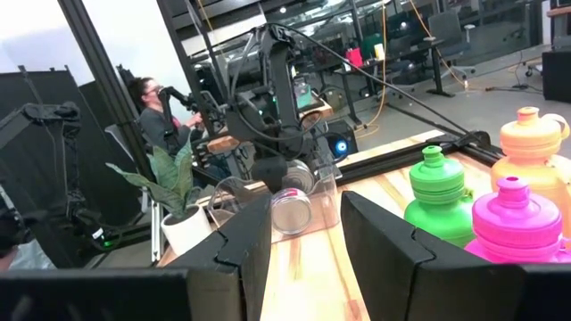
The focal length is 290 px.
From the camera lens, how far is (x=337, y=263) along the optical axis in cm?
45.9

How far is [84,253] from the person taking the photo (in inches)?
31.83

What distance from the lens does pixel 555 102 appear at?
2.646 meters

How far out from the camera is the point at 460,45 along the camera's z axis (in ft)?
13.558

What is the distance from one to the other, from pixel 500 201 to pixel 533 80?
424.7 centimetres

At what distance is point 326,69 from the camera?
4363 mm

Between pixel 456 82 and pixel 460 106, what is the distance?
118.8cm

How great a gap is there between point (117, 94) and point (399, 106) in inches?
157.67

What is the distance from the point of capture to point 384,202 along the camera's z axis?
57.5cm

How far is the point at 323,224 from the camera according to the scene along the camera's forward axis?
55.6cm

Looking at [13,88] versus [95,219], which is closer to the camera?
[95,219]

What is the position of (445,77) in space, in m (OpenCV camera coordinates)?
(2.464, -1.250, 4.358)

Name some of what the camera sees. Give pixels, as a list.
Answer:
- person (156, 117)

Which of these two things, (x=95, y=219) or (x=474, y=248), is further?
(x=95, y=219)

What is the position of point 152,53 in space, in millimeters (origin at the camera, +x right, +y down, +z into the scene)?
(-1268, -1028, 2806)

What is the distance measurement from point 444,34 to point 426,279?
472.5 cm

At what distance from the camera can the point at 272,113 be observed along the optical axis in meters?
0.536

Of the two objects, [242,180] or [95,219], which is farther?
[95,219]
